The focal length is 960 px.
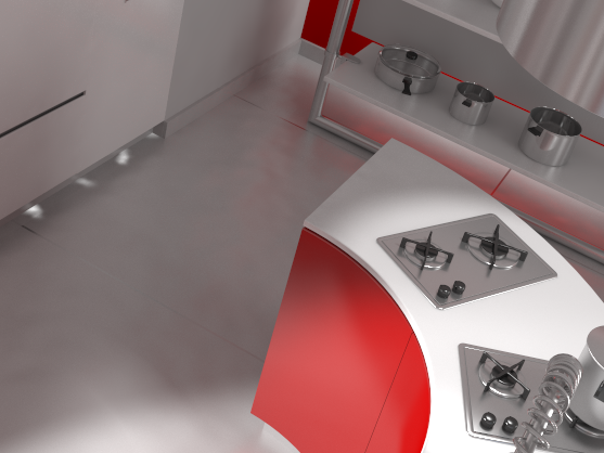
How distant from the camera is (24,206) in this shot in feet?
12.4

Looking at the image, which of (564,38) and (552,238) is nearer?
(564,38)

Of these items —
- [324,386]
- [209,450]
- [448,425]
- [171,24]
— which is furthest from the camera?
[171,24]

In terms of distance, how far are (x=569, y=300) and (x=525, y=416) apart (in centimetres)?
51

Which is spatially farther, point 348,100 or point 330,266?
point 348,100

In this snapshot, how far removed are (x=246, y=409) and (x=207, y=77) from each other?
6.12 feet

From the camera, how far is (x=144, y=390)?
3208mm

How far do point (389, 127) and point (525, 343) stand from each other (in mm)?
2653

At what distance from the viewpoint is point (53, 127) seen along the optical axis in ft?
11.8

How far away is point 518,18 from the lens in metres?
1.89

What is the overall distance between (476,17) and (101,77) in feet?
5.08

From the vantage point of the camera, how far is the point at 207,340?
3.45m

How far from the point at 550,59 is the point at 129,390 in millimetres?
1924

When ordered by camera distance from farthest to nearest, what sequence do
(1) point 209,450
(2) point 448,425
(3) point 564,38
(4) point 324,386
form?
1. (1) point 209,450
2. (4) point 324,386
3. (2) point 448,425
4. (3) point 564,38

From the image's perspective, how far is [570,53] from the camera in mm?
1781

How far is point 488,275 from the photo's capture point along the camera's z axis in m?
2.62

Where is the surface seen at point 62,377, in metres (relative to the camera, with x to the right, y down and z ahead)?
(-0.77, 0.49, 3.18)

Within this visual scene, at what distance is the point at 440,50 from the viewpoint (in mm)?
4645

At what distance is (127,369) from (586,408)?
64.7 inches

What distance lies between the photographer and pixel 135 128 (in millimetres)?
4148

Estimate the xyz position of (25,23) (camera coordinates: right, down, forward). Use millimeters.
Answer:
(-900, -664, 3160)

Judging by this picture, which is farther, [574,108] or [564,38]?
[574,108]

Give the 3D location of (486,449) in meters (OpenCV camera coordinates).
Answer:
(0.41, 0.49, 2.12)
